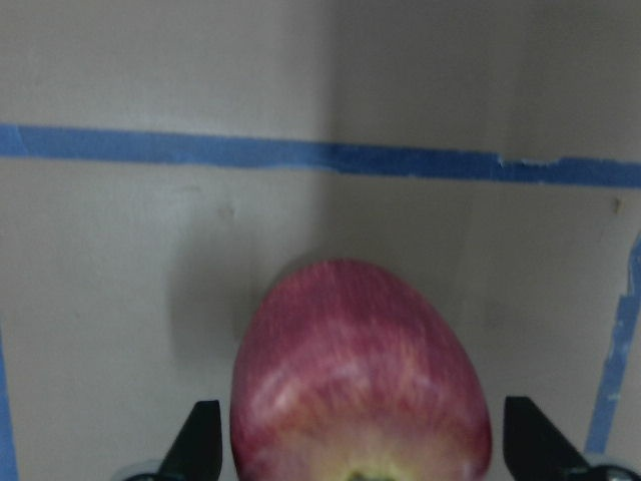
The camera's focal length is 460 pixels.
Q1. sideways offset the red apple vs gripper
A1. 4 mm left

Q2. In the wrist cam, what up/down offset separates the end effector's pointing axis from the red apple?
Options: 28 mm up | 28 mm down
A2. 28 mm up

